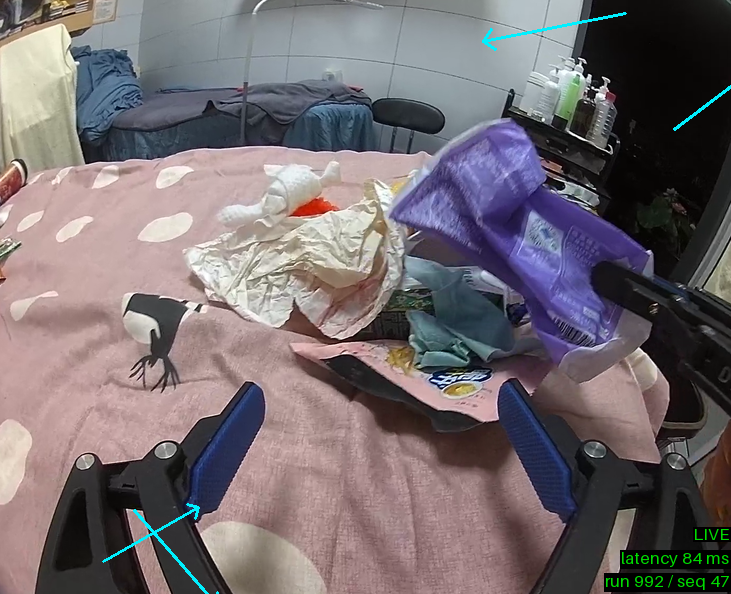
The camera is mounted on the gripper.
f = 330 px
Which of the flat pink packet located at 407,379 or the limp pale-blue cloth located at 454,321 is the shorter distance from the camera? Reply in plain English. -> Of the flat pink packet located at 407,379 and the limp pale-blue cloth located at 454,321, the shallower in depth is the flat pink packet.
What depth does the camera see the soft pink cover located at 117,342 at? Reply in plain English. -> The distance between the lens and the soft pink cover located at 117,342 is 173 millimetres.
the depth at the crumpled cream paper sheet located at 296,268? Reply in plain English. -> From the viewpoint of this photo, the crumpled cream paper sheet located at 296,268 is 219 millimetres away.
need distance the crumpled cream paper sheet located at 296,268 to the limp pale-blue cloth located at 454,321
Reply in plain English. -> The vector from the crumpled cream paper sheet located at 296,268 to the limp pale-blue cloth located at 454,321 has a length of 111 millimetres.
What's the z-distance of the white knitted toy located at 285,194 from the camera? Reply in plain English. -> The estimated depth of the white knitted toy located at 285,194 from the camera is 233 millimetres.
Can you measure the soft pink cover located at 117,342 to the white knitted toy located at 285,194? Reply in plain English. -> distance from the soft pink cover located at 117,342 to the white knitted toy located at 285,194 is roughly 165 millimetres
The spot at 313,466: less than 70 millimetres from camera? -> No.
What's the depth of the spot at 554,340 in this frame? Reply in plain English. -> The spot at 554,340 appears at a camera distance of 130 millimetres.
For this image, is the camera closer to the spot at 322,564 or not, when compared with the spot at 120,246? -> Yes.
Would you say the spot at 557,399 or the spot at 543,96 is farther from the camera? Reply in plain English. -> Comparing the spot at 557,399 with the spot at 543,96, the object at greater depth is the spot at 543,96.
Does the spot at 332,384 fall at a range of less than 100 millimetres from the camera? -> No.
